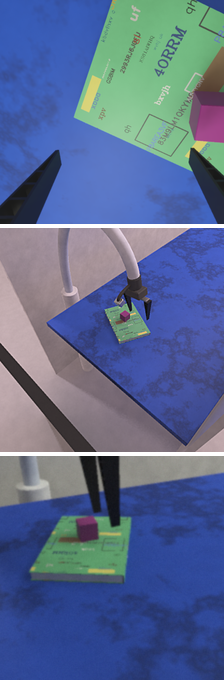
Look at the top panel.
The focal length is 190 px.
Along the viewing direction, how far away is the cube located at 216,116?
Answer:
The camera is 142 mm from the cube located at 216,116.
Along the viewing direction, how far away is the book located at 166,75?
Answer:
The camera is 170 mm from the book located at 166,75.
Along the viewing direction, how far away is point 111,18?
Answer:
The camera is 160 mm from point 111,18.
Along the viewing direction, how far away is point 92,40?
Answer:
The camera is 188 mm from point 92,40.
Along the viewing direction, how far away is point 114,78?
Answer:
The camera is 183 mm from point 114,78.
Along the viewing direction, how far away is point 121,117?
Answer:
The camera is 200 mm from point 121,117.
